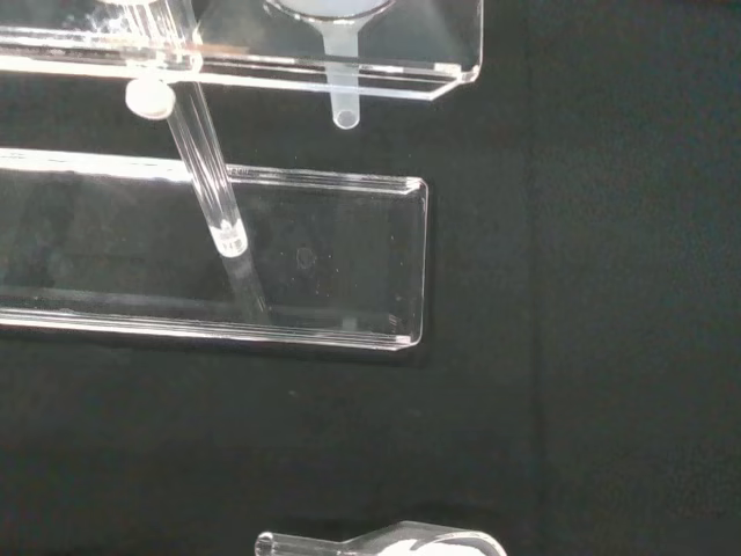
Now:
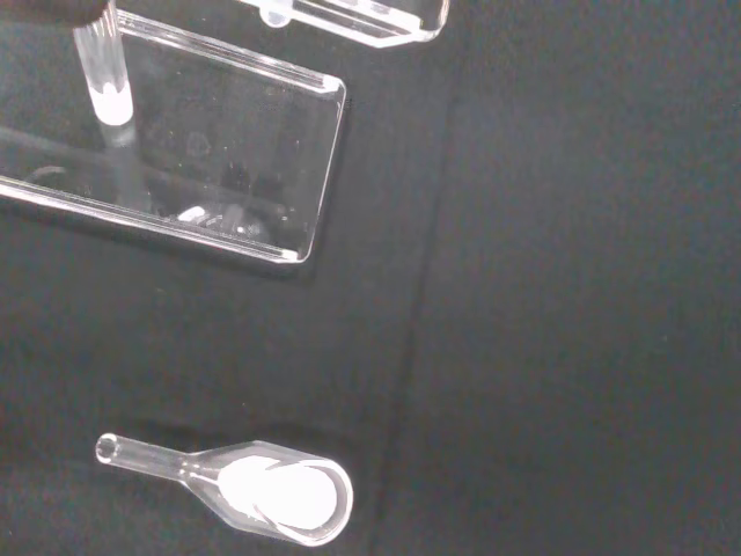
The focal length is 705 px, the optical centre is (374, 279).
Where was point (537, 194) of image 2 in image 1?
[633, 241]
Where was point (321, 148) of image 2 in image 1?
[414, 241]
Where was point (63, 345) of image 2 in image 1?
[214, 457]
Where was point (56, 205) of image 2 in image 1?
[193, 334]
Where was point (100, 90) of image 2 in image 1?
[218, 227]
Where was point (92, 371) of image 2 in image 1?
[242, 477]
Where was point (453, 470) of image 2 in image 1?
[612, 531]
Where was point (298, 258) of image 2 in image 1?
[411, 341]
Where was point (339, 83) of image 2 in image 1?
[420, 182]
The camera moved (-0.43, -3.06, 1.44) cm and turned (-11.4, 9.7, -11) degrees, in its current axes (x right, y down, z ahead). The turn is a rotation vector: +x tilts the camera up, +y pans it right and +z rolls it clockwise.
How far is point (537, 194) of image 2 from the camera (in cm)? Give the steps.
Same point in image 1: (633, 241)
Lens distortion: small
Without the rotation = (633, 241) rotated by (11.4, -9.7, 11) degrees = (525, 141)
Disparity in y = 141 - 194 = -53 px
Pixels from centre = 141 - 279 = -138 px
Depth = (focal length × move down - pixels from centre × move ahead) / disparity = (705 × (-3.06) - (-138) × 1.44) / (-53) = (-2157.3 - (-198.72)) / (-53) = -1958.58 / (-53) = 37.0 cm
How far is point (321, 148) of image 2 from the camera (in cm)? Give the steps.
Same point in image 1: (414, 241)
Lens distortion: small
Without the rotation = (414, 241) rotated by (11.4, -9.7, 11) degrees = (315, 94)
Disparity in y = 94 - 148 = -54 px
Pixels from centre = 94 - 279 = -185 px
Depth = (focal length × move down - pixels from centre × move ahead) / disparity = (705 × (-3.06) - (-185) × 1.44) / (-54) = (-2157.3 - (-266.4)) / (-54) = -1890.9 / (-54) = 35.0 cm
